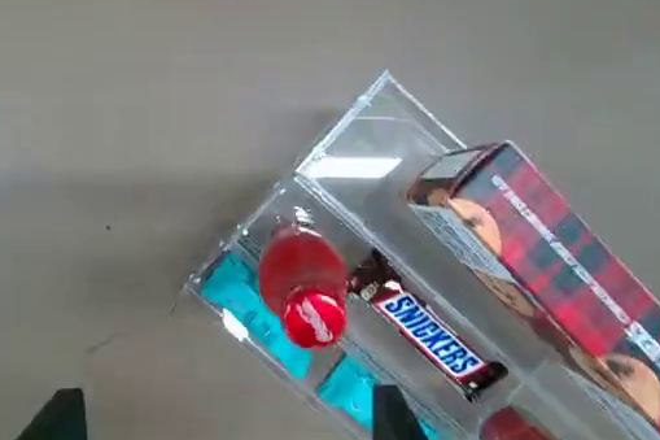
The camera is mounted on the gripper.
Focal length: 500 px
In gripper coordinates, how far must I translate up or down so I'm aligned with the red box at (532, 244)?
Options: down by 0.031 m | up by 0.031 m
up by 0.031 m
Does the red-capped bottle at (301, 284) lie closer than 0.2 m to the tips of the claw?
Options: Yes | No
Yes
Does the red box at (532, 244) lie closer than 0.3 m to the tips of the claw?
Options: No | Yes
Yes
